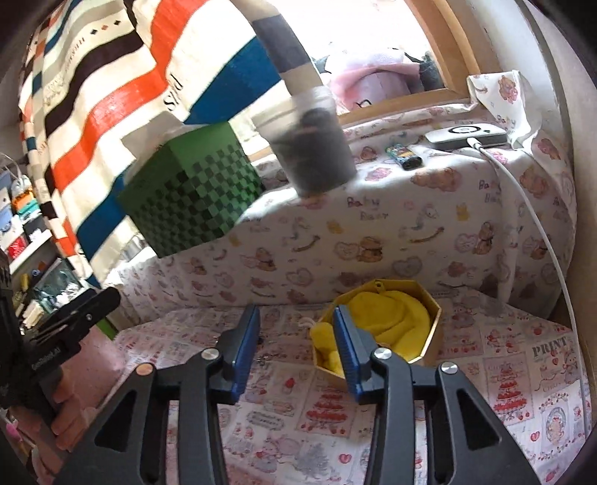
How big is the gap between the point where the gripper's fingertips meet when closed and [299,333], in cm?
16.1

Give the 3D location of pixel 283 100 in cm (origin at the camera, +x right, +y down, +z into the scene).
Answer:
(-1.2, -14.3, 18.2)

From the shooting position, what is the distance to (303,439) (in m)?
0.15

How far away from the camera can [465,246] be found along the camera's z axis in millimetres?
189

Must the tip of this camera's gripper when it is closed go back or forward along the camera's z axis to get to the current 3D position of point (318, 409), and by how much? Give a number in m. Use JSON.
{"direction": "forward", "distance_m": 0.048}

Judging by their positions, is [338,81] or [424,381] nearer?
[424,381]

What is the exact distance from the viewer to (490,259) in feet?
0.62

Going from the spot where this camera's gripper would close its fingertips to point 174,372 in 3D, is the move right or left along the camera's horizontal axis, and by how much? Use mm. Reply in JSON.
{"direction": "left", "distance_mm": 46}

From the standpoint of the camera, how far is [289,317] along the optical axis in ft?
1.01

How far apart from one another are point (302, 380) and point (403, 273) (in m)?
0.16

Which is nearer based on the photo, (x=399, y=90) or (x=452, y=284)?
(x=452, y=284)

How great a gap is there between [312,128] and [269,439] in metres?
0.30

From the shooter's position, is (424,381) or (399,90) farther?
(399,90)

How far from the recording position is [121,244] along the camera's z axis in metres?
0.36

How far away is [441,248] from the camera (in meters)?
0.20

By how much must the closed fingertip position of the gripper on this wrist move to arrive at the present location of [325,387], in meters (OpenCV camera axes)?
(0.028, 0.098, 0.068)

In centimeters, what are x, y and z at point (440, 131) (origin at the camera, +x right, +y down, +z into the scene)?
(16.8, -14.2, 20.2)

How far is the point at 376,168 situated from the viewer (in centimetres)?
22.1

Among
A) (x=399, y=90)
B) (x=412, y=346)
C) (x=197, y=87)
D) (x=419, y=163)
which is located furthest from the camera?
(x=399, y=90)

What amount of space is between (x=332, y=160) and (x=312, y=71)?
10.2 cm

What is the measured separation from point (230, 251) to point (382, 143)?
247 mm

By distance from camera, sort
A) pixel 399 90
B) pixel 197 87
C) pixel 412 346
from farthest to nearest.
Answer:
pixel 399 90 → pixel 197 87 → pixel 412 346

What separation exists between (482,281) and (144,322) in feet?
2.65

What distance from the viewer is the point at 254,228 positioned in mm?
268

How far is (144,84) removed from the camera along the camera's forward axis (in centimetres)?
26.2

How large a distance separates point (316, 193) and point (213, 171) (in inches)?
5.11

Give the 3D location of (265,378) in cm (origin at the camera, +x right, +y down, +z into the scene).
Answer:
(-3.7, 14.7, 23.4)
